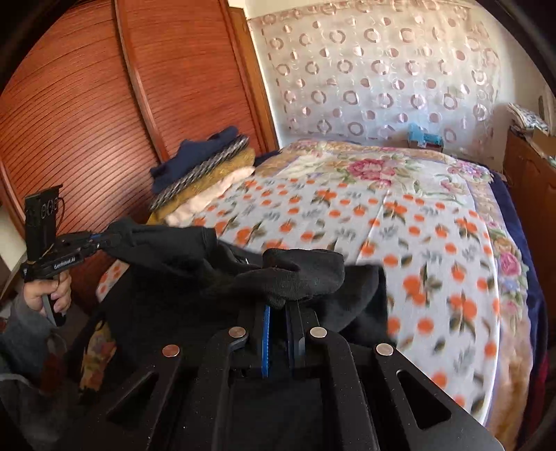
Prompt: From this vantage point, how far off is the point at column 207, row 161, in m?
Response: 0.440 m

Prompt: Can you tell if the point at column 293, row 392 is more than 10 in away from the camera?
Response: no

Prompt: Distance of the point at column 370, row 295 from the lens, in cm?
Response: 14.8 cm

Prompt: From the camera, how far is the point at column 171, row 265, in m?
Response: 0.175 m

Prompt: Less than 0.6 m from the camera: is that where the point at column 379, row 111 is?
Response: no

